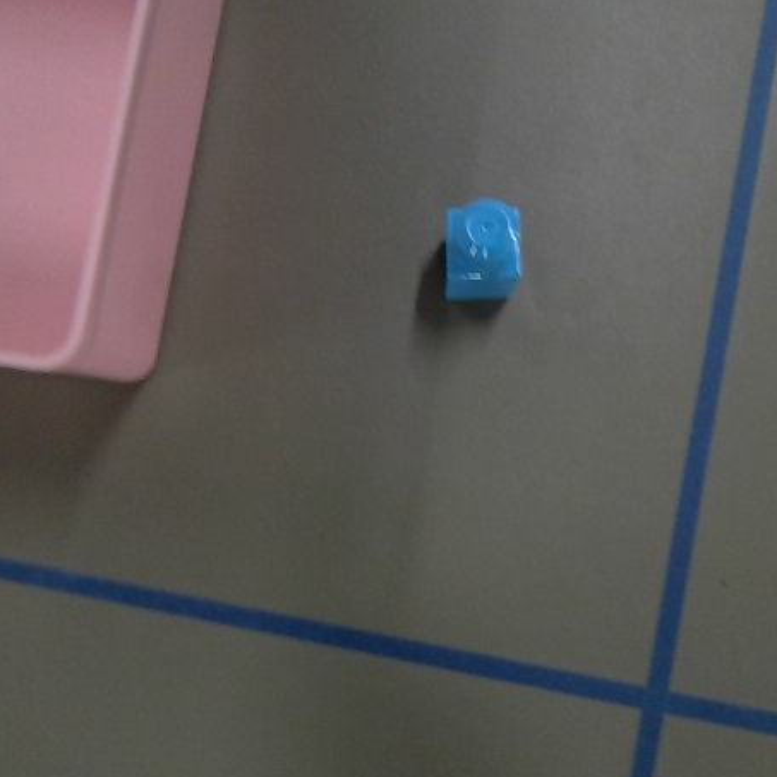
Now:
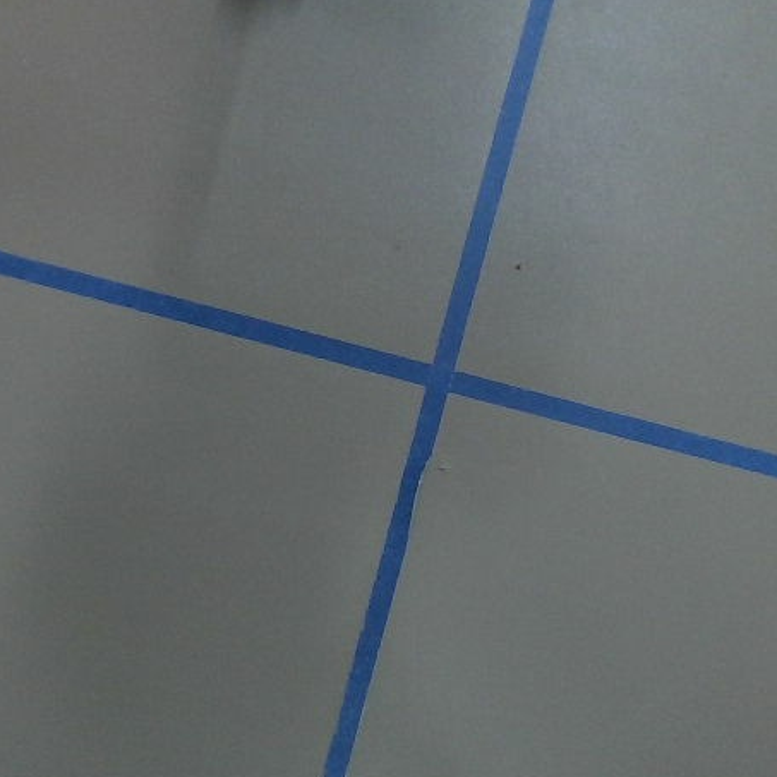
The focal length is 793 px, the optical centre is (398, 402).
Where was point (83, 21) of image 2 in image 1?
[282, 372]
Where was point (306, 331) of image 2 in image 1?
[518, 663]
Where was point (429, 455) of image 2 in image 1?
out of view
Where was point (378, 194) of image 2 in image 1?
[577, 520]
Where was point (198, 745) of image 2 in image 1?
out of view
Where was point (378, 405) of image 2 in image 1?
[596, 734]
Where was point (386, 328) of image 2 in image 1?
[597, 654]
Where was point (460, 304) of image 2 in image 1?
[668, 625]
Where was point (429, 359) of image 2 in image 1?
[642, 681]
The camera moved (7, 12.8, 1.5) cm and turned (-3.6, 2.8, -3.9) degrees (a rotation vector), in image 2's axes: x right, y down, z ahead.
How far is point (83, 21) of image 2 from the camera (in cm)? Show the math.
Same point in image 1: (282, 372)
Lens distortion: small
Corrected for the turn = (282, 372) rotated by (3.6, -2.8, 3.9) degrees = (246, 312)
Disparity in y = 312 − 21 = 291 px
Pixels from centre = 312 − 402 = -90 px
Depth = (focal length × move down − pixels from centre × move ahead) ÷ disparity = (793 × 12.8 − (-90) × 1.5) ÷ 291 = (10150.4 − (-135)) ÷ 291 = 10285.4 ÷ 291 = 35.3 cm
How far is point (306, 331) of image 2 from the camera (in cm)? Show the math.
Same point in image 1: (518, 663)
Lens distortion: small
Corrected for the turn = (518, 663) rotated by (3.6, -2.8, 3.9) degrees = (461, 614)
Disparity in y = 614 − 331 = 283 px
Pixels from centre = 614 − 402 = 212 px
Depth = (focal length × move down − pixels from centre × move ahead) ÷ disparity = (793 × 12.8 − 212 × 1.5) ÷ 283 = (10150.4 − 318) ÷ 283 = 9832.4 ÷ 283 = 34.7 cm
